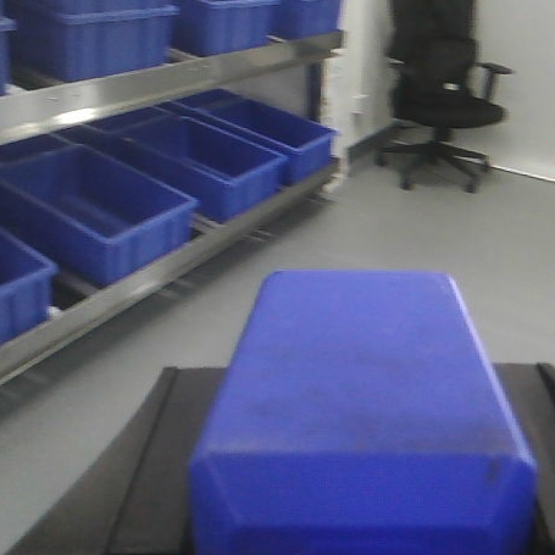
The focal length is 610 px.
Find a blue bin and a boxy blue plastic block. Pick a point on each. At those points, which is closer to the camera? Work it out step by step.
Blue bin: at (98, 216), depth ≈ 187.8 cm
Boxy blue plastic block: at (361, 433), depth ≈ 7.7 cm
Comparison: 7.7 < 187.8
Closer: boxy blue plastic block
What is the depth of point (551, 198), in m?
3.116
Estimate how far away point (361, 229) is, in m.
2.612
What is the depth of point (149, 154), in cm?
195.0
